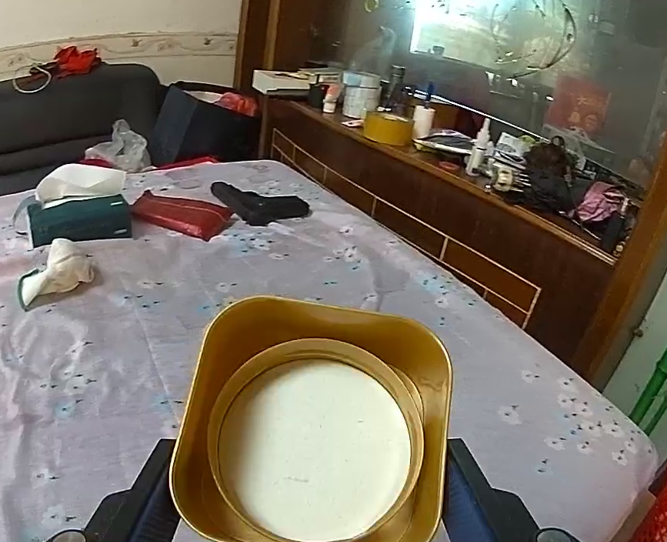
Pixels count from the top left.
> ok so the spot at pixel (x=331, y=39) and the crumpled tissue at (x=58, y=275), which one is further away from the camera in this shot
The spot at pixel (x=331, y=39).
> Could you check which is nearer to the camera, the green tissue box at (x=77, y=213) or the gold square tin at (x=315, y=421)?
The gold square tin.
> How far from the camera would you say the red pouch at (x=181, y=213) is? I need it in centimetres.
68.0cm.
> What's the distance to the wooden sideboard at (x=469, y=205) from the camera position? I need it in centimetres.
82.9cm.
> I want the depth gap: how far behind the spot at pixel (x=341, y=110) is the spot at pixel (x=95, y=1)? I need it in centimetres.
22.9cm.
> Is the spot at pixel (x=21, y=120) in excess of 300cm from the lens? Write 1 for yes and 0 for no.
0
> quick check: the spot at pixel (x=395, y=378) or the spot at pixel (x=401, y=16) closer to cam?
The spot at pixel (x=395, y=378).
